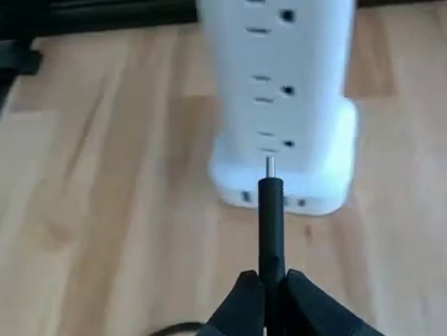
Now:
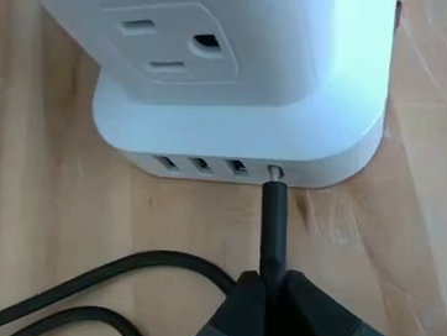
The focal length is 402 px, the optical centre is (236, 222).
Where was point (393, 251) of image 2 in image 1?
[346, 258]
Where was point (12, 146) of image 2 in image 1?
[144, 178]
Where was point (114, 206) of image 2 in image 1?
[206, 219]
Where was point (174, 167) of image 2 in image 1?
[247, 199]
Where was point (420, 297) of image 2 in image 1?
[356, 278]
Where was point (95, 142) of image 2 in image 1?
[197, 185]
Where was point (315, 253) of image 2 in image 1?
[311, 254]
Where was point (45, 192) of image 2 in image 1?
[164, 205]
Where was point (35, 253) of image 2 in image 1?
[156, 236]
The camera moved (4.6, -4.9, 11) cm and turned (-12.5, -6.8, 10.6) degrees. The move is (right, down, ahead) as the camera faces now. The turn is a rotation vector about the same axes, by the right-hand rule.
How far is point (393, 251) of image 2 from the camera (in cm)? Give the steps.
In image 1: (346, 258)
Lens distortion: small
With the camera's turn undone = (346, 258) rotated by (12.5, 6.8, -10.6) degrees = (397, 143)
Disparity in y = 143 - 251 = -108 px
Pixels from centre = 143 - 222 = -79 px
Depth = (focal length * move down - pixels from centre * move ahead) / disparity = (402 * (-4.9) - (-79) * 11) / (-108) = (-1969.8 - (-869)) / (-108) = -1100.8 / (-108) = 10.2 cm
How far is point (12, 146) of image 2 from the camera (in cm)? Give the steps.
In image 1: (144, 178)
Lens distortion: small
With the camera's turn undone = (144, 178) rotated by (12.5, 6.8, -10.6) degrees = (175, 102)
Disparity in x = 175 - 12 = 163 px
Pixels from centre = 175 - 236 = -61 px
Depth = (focal length * move right - pixels from centre * move ahead) / disparity = (402 * 4.6 - (-61) * 11) / 163 = (1849.2 - (-671)) / 163 = 2520.2 / 163 = 15.5 cm
